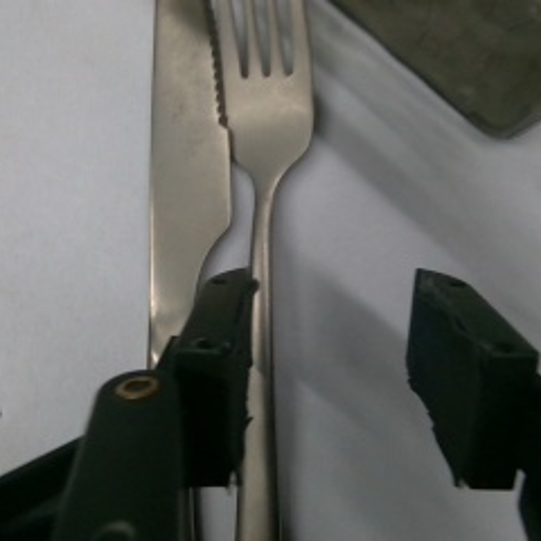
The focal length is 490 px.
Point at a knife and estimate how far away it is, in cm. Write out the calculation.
Position in the image: (190, 134)
Endpoints: (151, 183), (227, 184)
Size in the image = sqrt((227 - 151)**2 + (184 - 183)**2) = 76 px
True size ~ 2.0 cm
Distance = focal length * true size / size in the image = 490 * 2.0 / 76 = 12.9 cm
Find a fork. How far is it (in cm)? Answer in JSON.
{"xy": [269, 95], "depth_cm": 12.5}
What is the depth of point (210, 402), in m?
0.072
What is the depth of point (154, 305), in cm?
12.5
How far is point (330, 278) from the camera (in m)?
0.127
